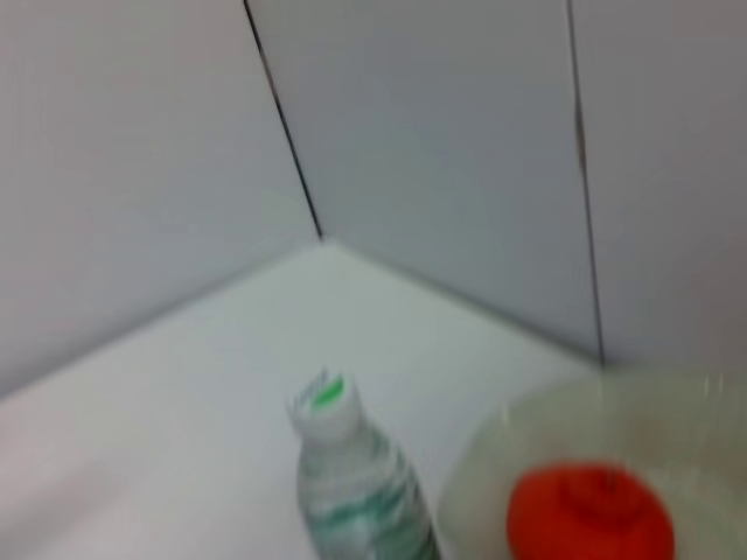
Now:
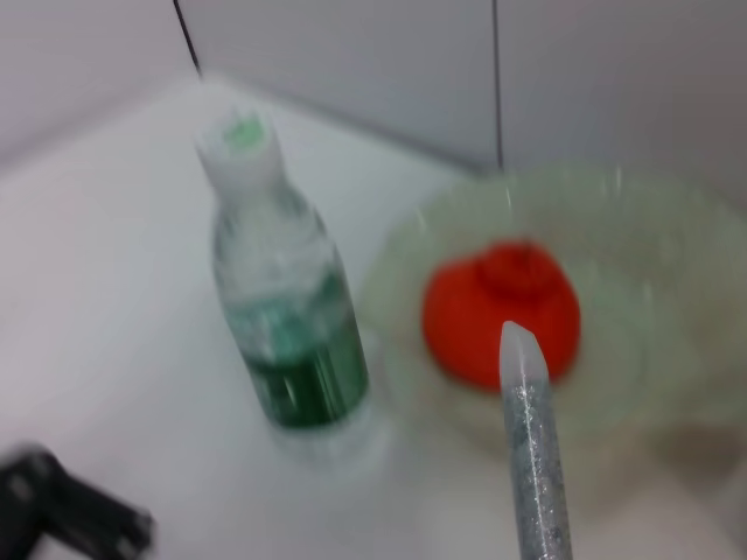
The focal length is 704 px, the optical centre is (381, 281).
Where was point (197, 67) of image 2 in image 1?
[320, 235]
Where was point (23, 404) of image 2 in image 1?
out of view
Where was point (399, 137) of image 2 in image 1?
[500, 311]
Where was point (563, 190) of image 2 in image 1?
[658, 394]
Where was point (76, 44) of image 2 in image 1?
[214, 222]
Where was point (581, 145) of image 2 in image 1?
[679, 342]
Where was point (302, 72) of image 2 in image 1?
[410, 246]
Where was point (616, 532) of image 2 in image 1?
out of view
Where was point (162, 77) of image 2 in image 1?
[288, 244]
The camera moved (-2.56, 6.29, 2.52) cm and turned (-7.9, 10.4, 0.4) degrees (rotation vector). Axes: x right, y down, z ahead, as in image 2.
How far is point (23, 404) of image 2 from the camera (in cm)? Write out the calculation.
Match in image 1: out of view, so can't triangulate
Depth by eye ≈ 44.8 cm
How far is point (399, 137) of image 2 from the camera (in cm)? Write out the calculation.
Match in image 1: (500, 311)
Lens distortion: small
With the camera's turn undone = (500, 311) rotated by (7.9, -10.4, -0.4) degrees = (371, 213)
Parallax in y = 213 - 137 = 76 px
Pixels from centre = 213 - 281 = -68 px
Depth = (focal length * move down - pixels from centre * move ahead) / parallax = (704 * 6.29 - (-68) * 2.52) / 76 = (4428.16 - (-171.36)) / 76 = 4599.52 / 76 = 60.5 cm
